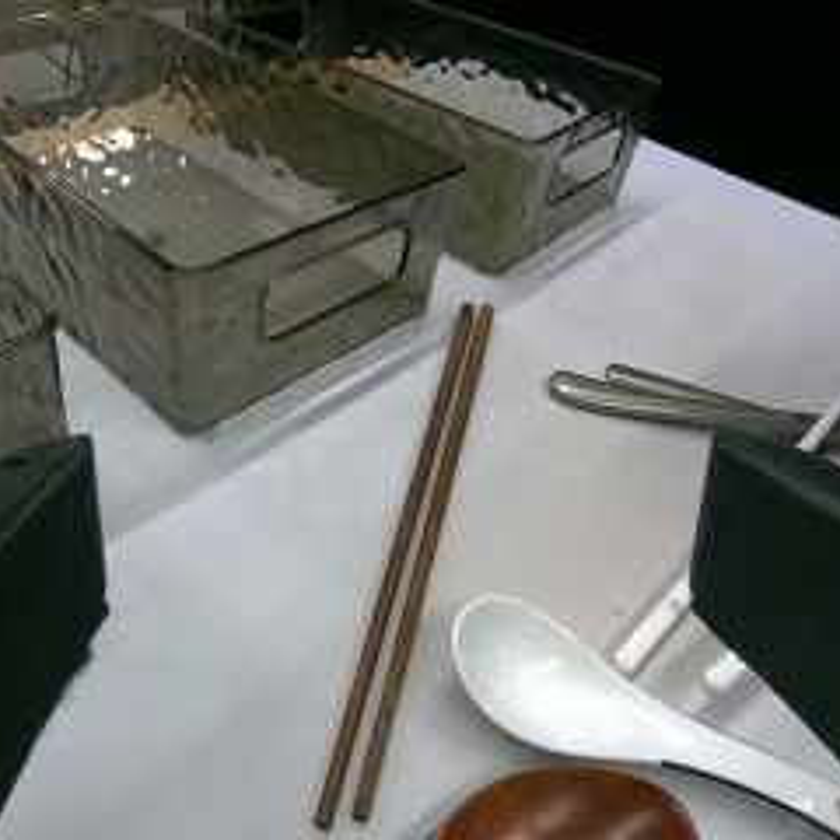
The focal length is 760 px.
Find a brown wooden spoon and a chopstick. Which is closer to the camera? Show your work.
Brown wooden spoon: at (572, 799), depth ≈ 19.6 cm
Chopstick: at (470, 330), depth ≈ 36.9 cm
Depths: 19.6 < 36.9
Closer: brown wooden spoon
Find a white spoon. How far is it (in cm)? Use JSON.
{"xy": [544, 687], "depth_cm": 22.3}
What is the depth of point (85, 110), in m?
0.467
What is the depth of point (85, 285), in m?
0.301
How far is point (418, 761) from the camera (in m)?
0.215
